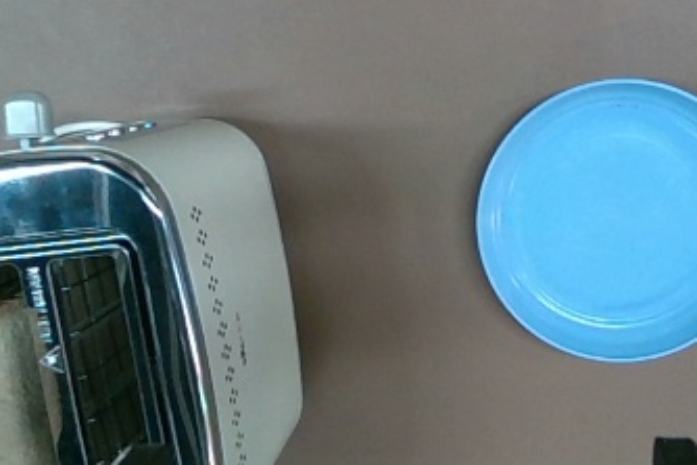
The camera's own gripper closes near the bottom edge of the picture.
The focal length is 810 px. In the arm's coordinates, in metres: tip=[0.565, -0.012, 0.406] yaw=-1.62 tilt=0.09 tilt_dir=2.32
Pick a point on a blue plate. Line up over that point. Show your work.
Blue plate: pixel (622, 205)
Spot straight below the gripper: (491, 149)
Error right in the image ≈ 0.092 m
Error up in the image ≈ -0.040 m
Image right, in the arm's axes = (cos(yaw), sin(yaw)) = (cos(-1.62), sin(-1.62)) = (-0.049, -0.999)
Image up, in the arm's axes = (-sin(yaw), cos(yaw)) = (0.999, -0.049)
Move = error right × image right + error up × image up = 0.092 × (-0.049, -0.999) + (-0.040) × (0.999, -0.049) = (-0.044, -0.090) m
New position = tip + move = (0.565, -0.012) + (-0.044, -0.090) = (0.521, -0.102) m
Length of the move = √((-0.044)² + (-0.090)²) = 0.100 m
Already lined up (within 0.02 m)? 0.100 ≥ 0.02, so no
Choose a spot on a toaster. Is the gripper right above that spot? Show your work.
Toaster: pixel (132, 234)
Spot straight below the gripper: (491, 149)
Error right in the image ≈ -0.174 m
Error up in the image ≈ -0.015 m
Image right, in the arm's axes = (cos(yaw), sin(yaw)) = (cos(-1.62), sin(-1.62)) = (-0.049, -0.999)
Image up, in the arm's axes = (-sin(yaw), cos(yaw)) = (0.999, -0.049)
Move = error right × image right + error up × image up = -0.174 × (-0.049, -0.999) + (-0.015) × (0.999, -0.049) = (-0.006, 0.175) m
New position = tip + move = (0.565, -0.012) + (-0.006, 0.175) = (0.559, 0.163) m
Length of the move = √((-0.006)² + 0.175²) = 0.175 m
Lined up (within 0.02 m)? 0.175 ≥ 0.02, so no
